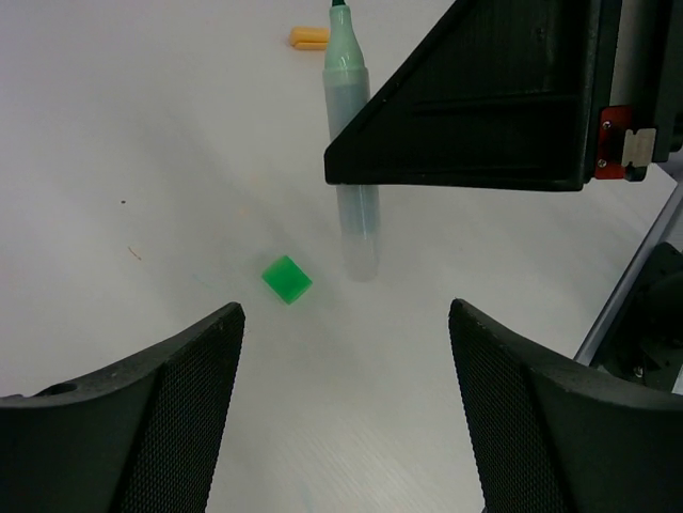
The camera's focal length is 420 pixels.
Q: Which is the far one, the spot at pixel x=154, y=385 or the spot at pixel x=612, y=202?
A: The spot at pixel x=612, y=202
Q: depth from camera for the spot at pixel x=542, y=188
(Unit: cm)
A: 11.8 centimeters
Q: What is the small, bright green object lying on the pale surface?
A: It is a small green block.
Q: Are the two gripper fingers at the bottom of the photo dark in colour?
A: Yes, both of them are dark.
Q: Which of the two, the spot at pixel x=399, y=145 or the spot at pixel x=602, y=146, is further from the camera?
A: The spot at pixel x=399, y=145
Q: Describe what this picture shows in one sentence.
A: Dark gripper fingers reach over a pale surface holding a few small objects, with another black gripper-like part coming in from the upper right.
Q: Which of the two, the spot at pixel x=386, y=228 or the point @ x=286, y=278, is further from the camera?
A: The spot at pixel x=386, y=228
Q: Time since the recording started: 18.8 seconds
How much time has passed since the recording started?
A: 18.8 seconds have passed since the recording started.
